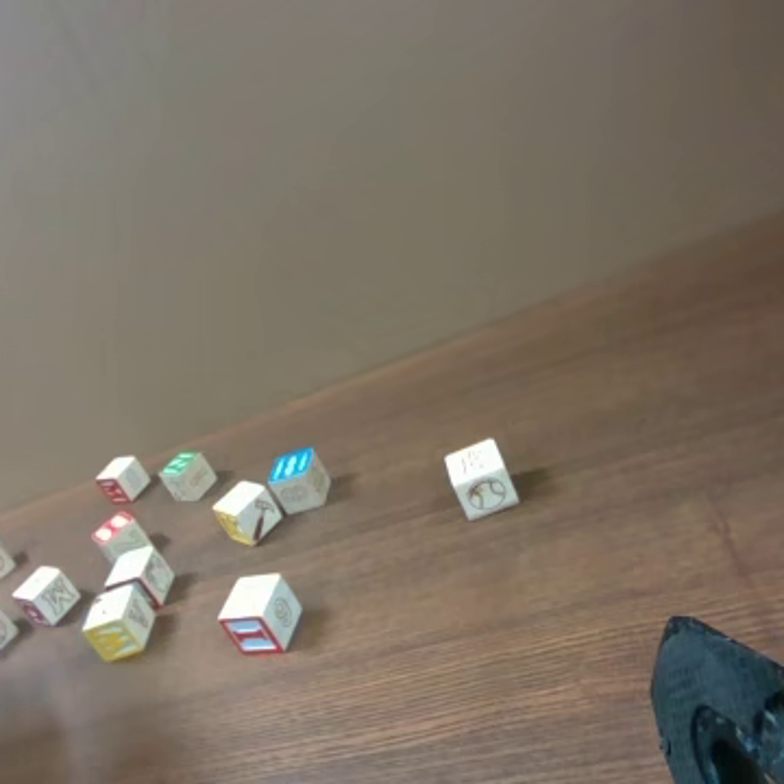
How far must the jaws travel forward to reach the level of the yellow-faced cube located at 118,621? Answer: 10.0 inches.
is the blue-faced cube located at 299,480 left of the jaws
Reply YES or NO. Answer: YES.
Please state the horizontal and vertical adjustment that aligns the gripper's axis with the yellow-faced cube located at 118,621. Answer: 4.7 inches to the left; 9.1 inches down.
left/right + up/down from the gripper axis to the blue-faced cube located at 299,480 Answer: 0.5 inches to the left; 7.1 inches down.
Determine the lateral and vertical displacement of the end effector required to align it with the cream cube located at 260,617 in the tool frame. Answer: 1.1 inches to the left; 7.4 inches down.
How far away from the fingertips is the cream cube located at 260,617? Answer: 11.2 inches.
